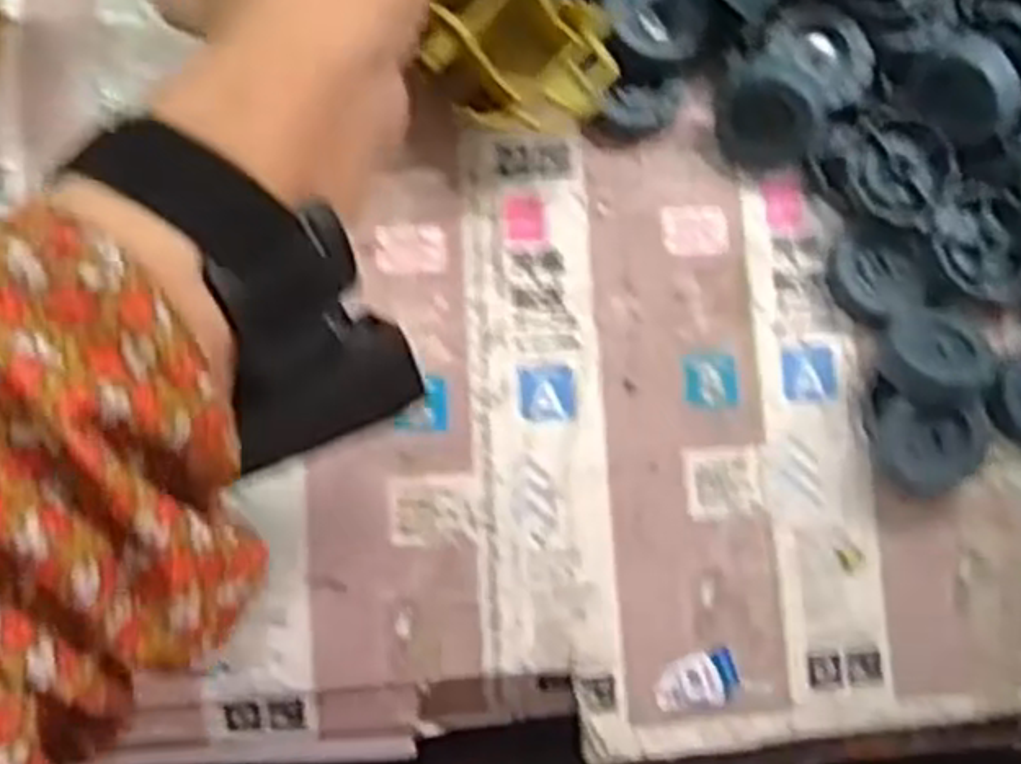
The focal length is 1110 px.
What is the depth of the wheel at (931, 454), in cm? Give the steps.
Edges: (869, 448), (990, 448)
Physical size ≈ 4.2 cm
Apparent size = 990 − 869 = 121 px
Distance = focal length × physical size / apparent size = 1110 × 4.2 / 121 = 38.5 cm
